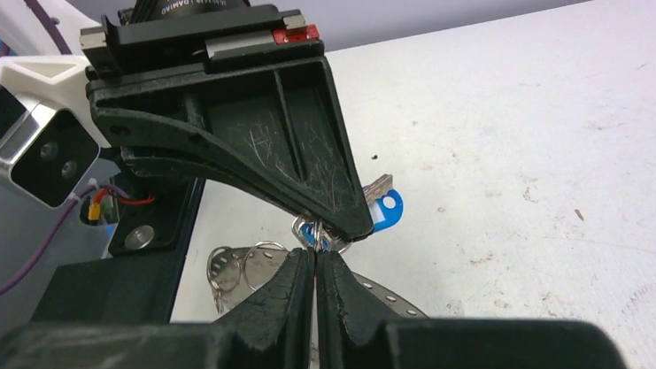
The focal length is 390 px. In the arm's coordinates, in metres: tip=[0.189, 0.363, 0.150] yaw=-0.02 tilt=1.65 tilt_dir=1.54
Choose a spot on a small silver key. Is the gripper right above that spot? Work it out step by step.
Small silver key: pixel (376, 190)
Spot straight below the gripper: (315, 258)
Error right in the picture ≈ 0.027 m
Error up in the picture ≈ 0.037 m
Picture right, in the arm's axes = (cos(yaw), sin(yaw)) = (cos(-0.02), sin(-0.02)) = (1.000, -0.020)
Picture up, in the arm's axes = (-sin(yaw), cos(yaw)) = (0.020, 1.000)
Move = error right × picture right + error up × picture up = 0.027 × (1.000, -0.020) + 0.037 × (0.020, 1.000) = (0.028, 0.036) m
New position = tip + move = (0.189, 0.363) + (0.028, 0.036) = (0.217, 0.399) m
Length of the move = √(0.028² + 0.036²) = 0.046 m
Lined up (within 0.02 m)? 0.046 ≥ 0.02, so no
